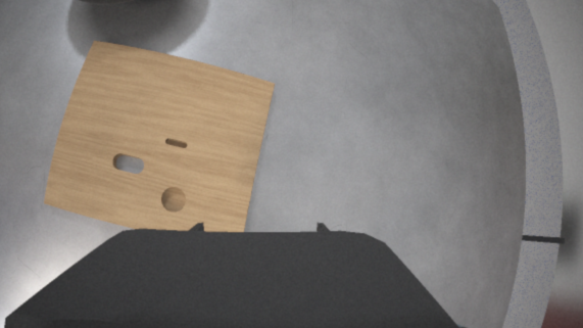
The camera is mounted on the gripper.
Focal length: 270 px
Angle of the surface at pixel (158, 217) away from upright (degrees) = 90 deg
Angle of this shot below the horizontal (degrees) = 68 deg
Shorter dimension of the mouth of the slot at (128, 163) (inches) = 0.4 inches
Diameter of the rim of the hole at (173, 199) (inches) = 0.7 inches
